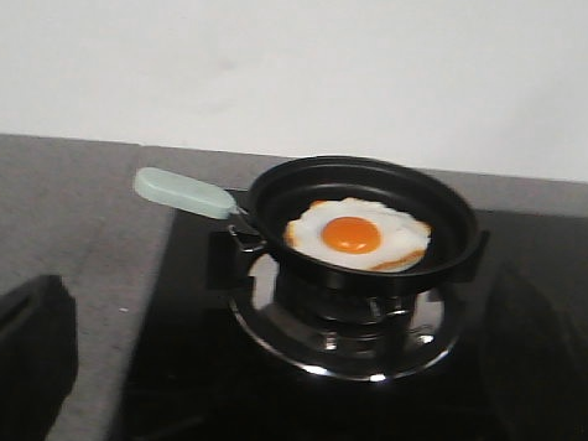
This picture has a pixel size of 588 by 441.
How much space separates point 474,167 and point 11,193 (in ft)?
1.685

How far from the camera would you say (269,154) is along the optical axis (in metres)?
0.719

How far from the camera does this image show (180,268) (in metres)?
0.498

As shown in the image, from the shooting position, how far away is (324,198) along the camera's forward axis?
497 mm

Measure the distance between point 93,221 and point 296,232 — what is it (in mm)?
217

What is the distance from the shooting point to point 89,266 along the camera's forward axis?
489 millimetres

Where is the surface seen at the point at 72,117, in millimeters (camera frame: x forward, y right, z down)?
(681, -249, -116)

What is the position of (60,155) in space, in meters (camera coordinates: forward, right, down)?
(0.652, -0.250, -0.070)

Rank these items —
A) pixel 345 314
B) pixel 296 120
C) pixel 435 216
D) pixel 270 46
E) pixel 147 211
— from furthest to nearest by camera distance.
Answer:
1. pixel 296 120
2. pixel 270 46
3. pixel 147 211
4. pixel 435 216
5. pixel 345 314

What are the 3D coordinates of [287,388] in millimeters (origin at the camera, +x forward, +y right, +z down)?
(394, -4, 107)

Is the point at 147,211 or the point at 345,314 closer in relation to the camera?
the point at 345,314

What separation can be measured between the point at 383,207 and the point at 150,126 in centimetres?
33.8

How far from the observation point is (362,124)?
0.701 metres

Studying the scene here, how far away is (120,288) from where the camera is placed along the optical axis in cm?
47.1

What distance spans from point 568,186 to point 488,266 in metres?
0.258

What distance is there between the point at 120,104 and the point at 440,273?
442mm

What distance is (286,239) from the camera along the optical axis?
42.6 centimetres

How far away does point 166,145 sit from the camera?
705 mm

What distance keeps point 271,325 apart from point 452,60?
0.392 metres

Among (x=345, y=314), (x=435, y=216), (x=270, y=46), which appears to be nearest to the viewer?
(x=345, y=314)

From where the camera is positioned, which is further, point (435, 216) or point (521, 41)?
point (521, 41)

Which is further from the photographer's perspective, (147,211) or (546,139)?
(546,139)

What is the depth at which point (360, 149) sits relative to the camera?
71.9 centimetres
